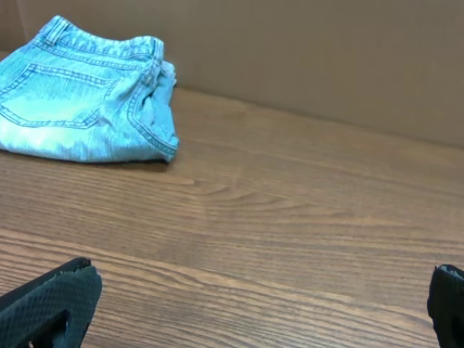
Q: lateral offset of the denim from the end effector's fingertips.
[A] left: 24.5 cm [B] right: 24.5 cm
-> A
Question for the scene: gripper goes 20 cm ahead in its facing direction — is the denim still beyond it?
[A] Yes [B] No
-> A
